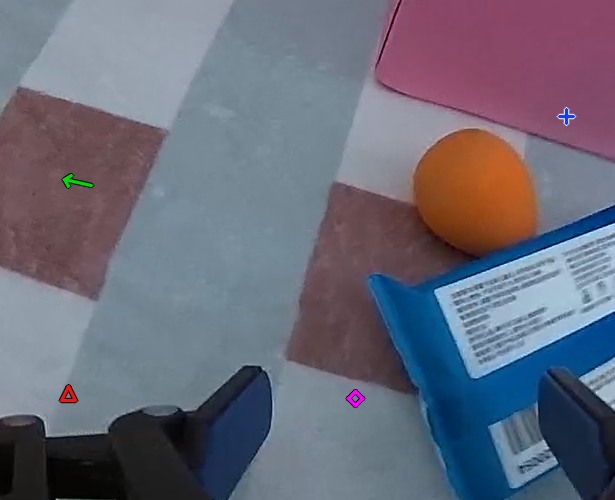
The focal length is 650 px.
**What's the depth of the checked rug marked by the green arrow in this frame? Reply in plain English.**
The checked rug marked by the green arrow has a depth from the camera of 21.9 centimetres.

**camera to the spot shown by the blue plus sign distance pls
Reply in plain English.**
The range from the camera to the spot shown by the blue plus sign is 24.0 centimetres.

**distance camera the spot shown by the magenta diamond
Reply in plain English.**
The camera is separated from the spot shown by the magenta diamond by 20.5 centimetres.

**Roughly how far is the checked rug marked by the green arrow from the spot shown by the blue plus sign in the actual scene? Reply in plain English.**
From the checked rug marked by the green arrow to the spot shown by the blue plus sign it is 19.3 centimetres.

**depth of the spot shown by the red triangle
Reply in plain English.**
The camera depth at the spot shown by the red triangle is 19.2 centimetres.

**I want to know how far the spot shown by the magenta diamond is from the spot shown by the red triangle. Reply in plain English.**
The distance from the spot shown by the magenta diamond to the spot shown by the red triangle is 9.2 centimetres.

